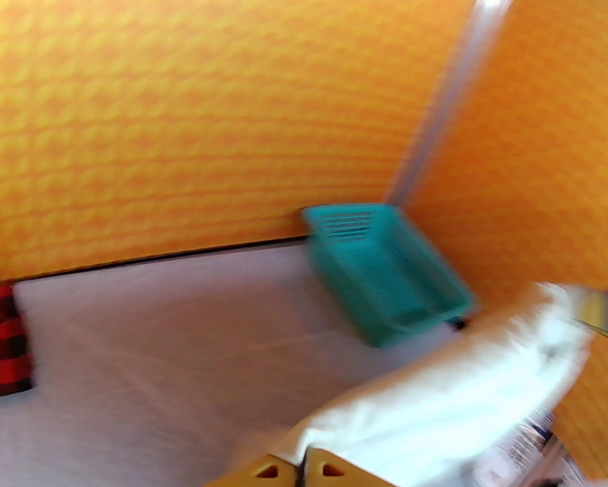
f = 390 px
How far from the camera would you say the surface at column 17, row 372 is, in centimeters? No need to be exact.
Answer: approximately 42 cm
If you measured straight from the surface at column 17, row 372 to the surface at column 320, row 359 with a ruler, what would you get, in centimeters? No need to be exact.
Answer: approximately 50 cm
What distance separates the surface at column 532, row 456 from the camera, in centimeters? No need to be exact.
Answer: approximately 57 cm
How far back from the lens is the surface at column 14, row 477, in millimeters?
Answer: approximately 323 mm
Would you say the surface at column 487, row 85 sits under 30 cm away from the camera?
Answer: no
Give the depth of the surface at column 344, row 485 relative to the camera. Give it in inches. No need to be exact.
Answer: approximately 3 in
